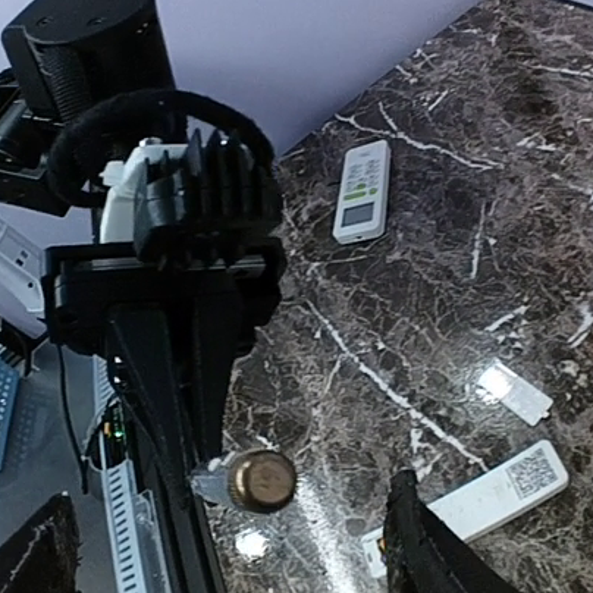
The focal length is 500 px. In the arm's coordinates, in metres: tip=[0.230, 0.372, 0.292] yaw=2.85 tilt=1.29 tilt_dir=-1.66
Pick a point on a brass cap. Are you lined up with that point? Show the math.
Brass cap: at (263, 476)
Where the gripper would land if it went straight down: (472, 590)
Offset right in the picture ≈ 0.011 m, after correcting for the viewing angle (in raw pixels, the point is left of the landing spot)
Offset up in the picture ≈ 0.006 m
Picture right, in the arm's axes = (cos(yaw), sin(yaw)) = (cos(2.85), sin(2.85)) = (-0.958, 0.287)
Picture up, in the arm's axes = (-sin(yaw), cos(yaw)) = (-0.287, -0.958)
Move = offset right × picture right + offset up × picture up = 0.011 × (-0.958, 0.287) + 0.006 × (-0.287, -0.958) = (-0.012, -0.003) m
Target = tip + move = (0.230, 0.372) + (-0.012, -0.003) = (0.218, 0.369) m
Length of the move = √((-0.012)² + (-0.003)²) = 0.012 m
Lined up (within 0.02 m)? 0.012 < 0.02, so yes
